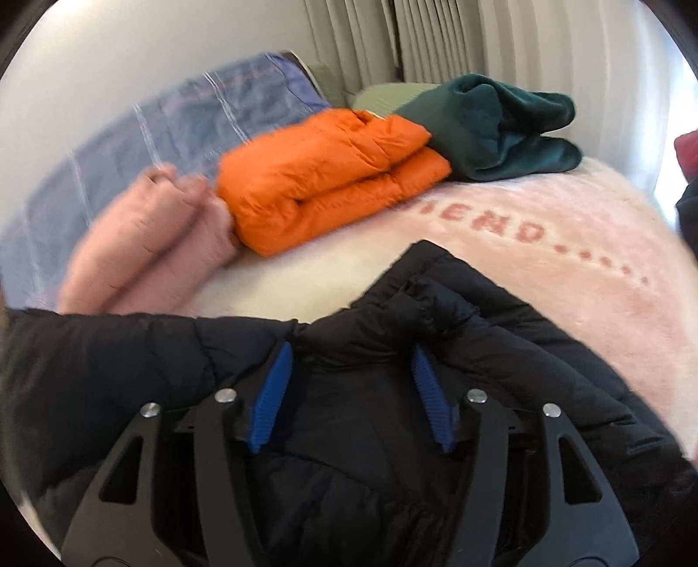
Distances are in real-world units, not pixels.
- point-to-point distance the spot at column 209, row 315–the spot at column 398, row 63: 1.160 metres
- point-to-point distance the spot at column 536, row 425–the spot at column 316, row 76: 1.268 metres
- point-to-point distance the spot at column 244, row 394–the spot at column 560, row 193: 0.314 metres
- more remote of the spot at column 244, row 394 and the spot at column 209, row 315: the spot at column 209, row 315
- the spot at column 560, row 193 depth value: 0.206 metres
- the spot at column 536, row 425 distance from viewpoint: 0.057 metres
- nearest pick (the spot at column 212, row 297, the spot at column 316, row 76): the spot at column 212, row 297
